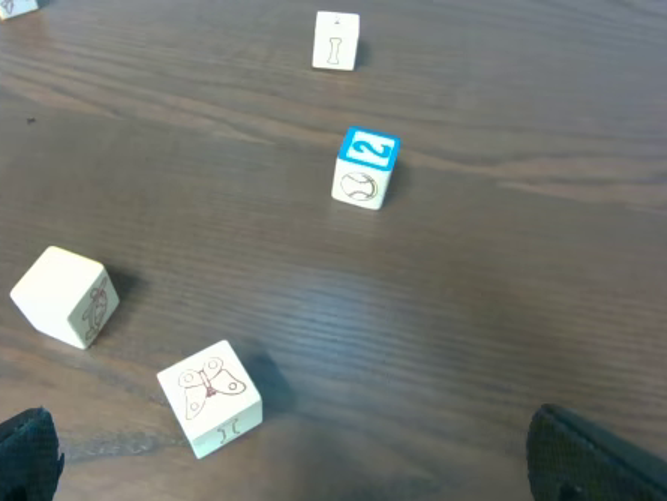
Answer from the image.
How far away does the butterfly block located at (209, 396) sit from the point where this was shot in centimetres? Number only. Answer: 18.1
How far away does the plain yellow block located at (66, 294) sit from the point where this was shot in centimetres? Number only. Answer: 20.1
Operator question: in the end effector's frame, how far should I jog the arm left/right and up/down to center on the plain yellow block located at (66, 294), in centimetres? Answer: 9.1 to the left, 2.3 down
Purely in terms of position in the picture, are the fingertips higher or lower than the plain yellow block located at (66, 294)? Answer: lower
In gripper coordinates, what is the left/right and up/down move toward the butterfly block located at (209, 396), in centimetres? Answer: 2.9 to the left, 4.8 down
